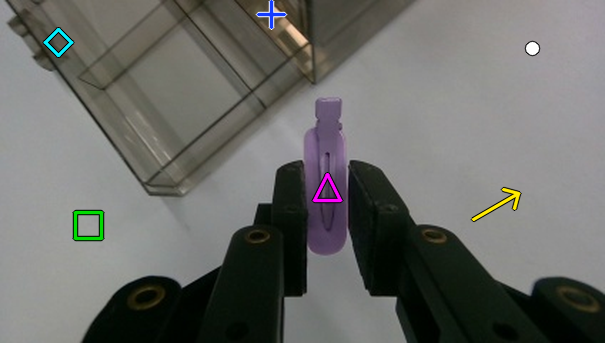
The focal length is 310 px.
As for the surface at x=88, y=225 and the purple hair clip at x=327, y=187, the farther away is the surface at x=88, y=225.
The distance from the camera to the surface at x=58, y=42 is 7.1 in.
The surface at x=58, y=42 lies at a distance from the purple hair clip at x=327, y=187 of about 7.5 in.
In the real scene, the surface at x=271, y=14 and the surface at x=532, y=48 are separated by 5.5 in, point to point.
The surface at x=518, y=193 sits 6.0 in from the camera.
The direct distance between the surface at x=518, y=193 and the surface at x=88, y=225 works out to 8.8 in.
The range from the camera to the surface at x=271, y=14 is 6.8 in.
